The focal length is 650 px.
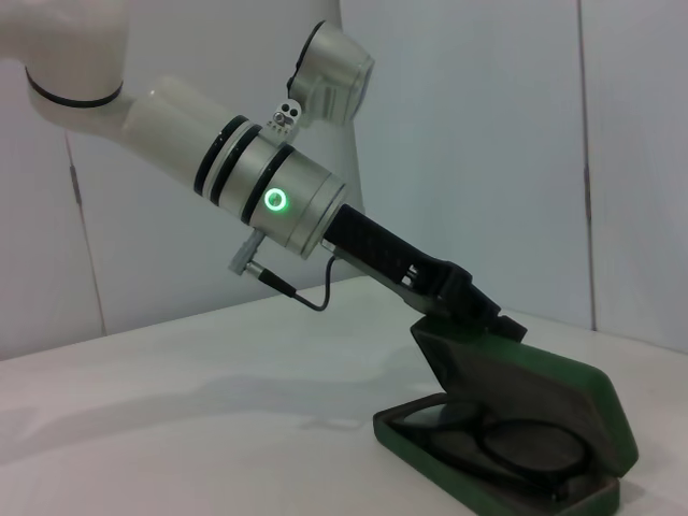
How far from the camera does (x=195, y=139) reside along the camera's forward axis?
39.6 cm

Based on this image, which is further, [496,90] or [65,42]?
[496,90]

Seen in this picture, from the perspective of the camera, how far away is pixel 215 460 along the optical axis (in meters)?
0.458

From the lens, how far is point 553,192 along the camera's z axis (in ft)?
2.130

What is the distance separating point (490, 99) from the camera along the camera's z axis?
0.695 m

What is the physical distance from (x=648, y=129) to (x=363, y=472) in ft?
1.198

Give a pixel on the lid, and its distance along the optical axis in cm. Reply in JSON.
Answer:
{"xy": [538, 377], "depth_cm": 36.1}

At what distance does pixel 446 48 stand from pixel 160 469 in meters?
0.533

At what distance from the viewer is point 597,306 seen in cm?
63.4

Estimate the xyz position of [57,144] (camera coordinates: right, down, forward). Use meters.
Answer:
(-0.331, -0.130, 0.742)

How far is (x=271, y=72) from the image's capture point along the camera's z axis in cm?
87.8

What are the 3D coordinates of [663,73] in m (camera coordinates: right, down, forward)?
(0.251, -0.149, 0.527)

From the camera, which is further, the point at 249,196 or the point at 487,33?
the point at 487,33

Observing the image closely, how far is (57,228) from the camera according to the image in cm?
75.4

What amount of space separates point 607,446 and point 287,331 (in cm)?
44.2

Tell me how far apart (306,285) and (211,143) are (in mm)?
569

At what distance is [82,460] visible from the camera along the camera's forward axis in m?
0.477

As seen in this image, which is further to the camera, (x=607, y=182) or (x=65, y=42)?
(x=607, y=182)
